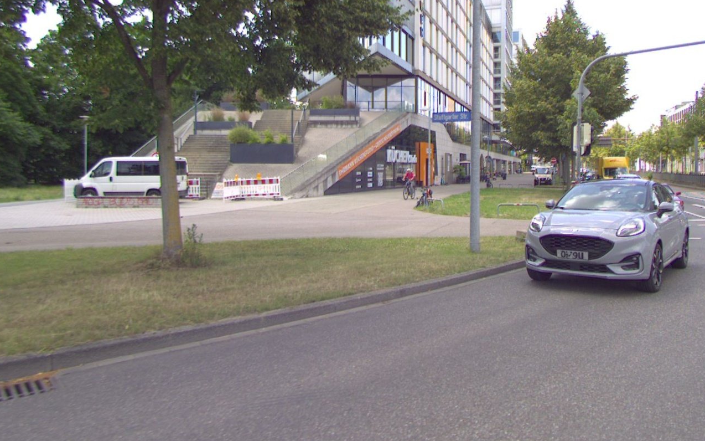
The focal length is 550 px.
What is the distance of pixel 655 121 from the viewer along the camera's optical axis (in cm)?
7402

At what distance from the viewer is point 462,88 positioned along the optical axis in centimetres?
7163

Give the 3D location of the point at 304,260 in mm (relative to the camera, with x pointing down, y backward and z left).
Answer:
(722, -10558, 921)

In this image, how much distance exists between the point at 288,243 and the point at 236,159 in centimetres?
2279

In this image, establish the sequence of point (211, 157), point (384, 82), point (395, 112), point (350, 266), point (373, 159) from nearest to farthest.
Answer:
1. point (350, 266)
2. point (211, 157)
3. point (373, 159)
4. point (395, 112)
5. point (384, 82)

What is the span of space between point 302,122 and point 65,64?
32.2 metres

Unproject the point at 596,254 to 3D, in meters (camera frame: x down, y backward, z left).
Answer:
(0.44, -7.28, -3.25)

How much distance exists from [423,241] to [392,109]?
115 feet

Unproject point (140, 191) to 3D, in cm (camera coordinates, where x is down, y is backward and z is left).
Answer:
(-129, -2564, 976)

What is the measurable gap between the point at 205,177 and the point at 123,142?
2766cm

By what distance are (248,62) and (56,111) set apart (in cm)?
4557

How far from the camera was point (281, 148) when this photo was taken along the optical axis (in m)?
34.3

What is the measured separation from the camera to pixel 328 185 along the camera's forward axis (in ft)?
109

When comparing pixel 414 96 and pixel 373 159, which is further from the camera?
pixel 414 96

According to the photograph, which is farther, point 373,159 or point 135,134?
point 135,134

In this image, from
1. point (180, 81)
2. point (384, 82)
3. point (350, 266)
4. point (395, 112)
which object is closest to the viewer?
point (350, 266)

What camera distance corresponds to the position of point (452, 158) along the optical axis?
65458 mm

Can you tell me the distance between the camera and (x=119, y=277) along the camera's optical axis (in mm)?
8812

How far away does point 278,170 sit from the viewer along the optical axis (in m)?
33.0

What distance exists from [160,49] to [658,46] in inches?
525

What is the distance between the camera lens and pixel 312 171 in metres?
32.9

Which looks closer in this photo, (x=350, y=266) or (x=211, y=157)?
(x=350, y=266)

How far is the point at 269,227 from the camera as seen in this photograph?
1589 centimetres
